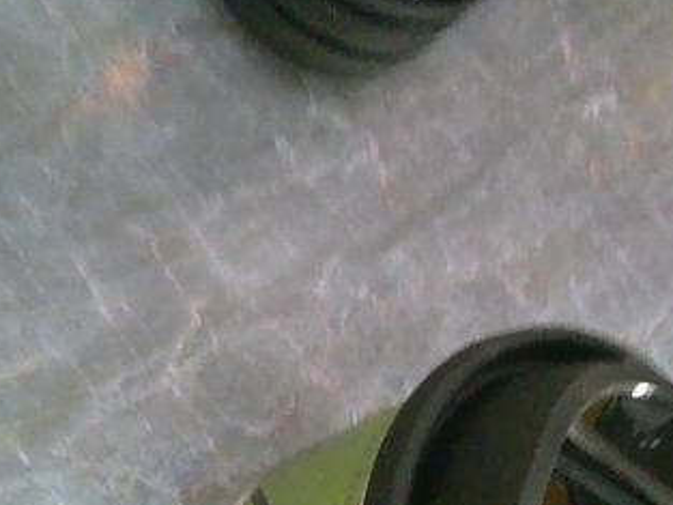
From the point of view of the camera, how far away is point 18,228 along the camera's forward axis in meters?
0.228

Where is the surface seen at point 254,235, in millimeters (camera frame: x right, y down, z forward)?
(-24, -5, 261)

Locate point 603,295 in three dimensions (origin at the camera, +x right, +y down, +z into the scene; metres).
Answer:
(0.106, 0.017, 0.328)

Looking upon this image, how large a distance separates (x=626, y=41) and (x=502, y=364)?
28.2 cm

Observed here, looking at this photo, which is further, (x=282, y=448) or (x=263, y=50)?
(x=263, y=50)

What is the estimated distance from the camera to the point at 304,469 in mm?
194

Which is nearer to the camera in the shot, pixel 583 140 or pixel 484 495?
pixel 484 495

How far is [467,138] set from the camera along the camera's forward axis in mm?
318

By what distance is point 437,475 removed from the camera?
138 millimetres

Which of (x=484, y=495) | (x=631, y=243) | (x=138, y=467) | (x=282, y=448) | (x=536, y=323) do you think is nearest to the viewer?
(x=484, y=495)

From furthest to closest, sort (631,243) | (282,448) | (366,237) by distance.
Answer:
1. (631,243)
2. (366,237)
3. (282,448)

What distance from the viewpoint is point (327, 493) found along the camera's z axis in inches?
6.63

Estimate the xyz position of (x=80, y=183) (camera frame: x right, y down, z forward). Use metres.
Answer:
(-0.070, -0.019, 0.240)

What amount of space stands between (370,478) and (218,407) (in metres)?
0.105

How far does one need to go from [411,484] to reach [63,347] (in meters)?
0.120

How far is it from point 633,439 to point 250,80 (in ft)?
0.584

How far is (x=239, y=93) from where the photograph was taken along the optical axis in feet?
0.901

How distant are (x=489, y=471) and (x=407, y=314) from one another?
0.490 ft

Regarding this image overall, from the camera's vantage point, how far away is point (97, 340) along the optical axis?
22.8 centimetres

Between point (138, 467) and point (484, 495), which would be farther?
point (138, 467)

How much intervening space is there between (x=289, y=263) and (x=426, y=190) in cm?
6.4

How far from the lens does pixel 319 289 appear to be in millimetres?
266

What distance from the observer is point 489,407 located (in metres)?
0.142
